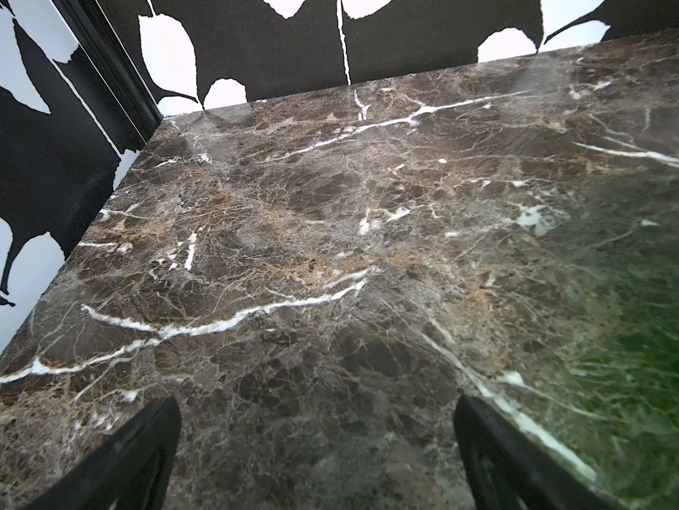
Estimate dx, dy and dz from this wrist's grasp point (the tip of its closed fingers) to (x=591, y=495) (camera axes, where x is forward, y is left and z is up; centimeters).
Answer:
(-3.3, -5.8, 0.3)

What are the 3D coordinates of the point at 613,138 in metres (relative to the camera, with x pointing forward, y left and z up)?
(0.251, -0.222, 0.089)

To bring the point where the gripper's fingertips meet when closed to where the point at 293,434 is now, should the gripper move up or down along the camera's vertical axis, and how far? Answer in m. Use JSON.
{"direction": "down", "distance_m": 0.039}

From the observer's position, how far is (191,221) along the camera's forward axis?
25.5 cm

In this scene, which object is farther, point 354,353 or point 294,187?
point 294,187

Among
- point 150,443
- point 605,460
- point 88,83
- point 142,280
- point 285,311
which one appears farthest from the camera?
point 88,83

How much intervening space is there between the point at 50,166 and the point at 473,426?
15.83 inches

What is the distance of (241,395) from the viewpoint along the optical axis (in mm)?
163

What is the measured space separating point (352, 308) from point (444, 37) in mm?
332

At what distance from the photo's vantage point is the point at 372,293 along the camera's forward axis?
0.192m

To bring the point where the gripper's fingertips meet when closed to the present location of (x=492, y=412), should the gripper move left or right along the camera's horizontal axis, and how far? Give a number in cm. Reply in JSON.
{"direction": "right", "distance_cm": 5.1}

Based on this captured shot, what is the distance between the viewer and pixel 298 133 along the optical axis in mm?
319

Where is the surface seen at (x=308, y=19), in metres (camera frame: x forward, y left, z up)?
(0.322, 0.037, 0.255)

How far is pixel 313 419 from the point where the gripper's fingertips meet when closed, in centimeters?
6.6

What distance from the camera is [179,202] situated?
27.5 centimetres

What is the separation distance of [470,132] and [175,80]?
37.0 cm

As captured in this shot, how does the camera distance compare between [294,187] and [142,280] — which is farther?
[294,187]

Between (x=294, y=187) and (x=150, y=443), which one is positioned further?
(x=294, y=187)

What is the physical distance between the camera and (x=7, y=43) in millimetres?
237

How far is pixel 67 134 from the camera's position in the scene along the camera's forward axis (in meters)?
0.284

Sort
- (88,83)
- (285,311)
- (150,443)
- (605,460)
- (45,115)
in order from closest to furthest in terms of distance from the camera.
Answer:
(150,443) < (605,460) < (285,311) < (45,115) < (88,83)

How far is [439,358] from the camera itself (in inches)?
6.50

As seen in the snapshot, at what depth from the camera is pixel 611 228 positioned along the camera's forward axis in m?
0.201

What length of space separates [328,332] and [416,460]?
0.244 feet

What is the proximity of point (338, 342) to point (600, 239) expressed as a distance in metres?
0.179

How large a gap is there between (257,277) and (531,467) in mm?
179

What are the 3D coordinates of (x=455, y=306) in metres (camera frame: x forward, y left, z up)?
(0.181, -0.070, -0.029)
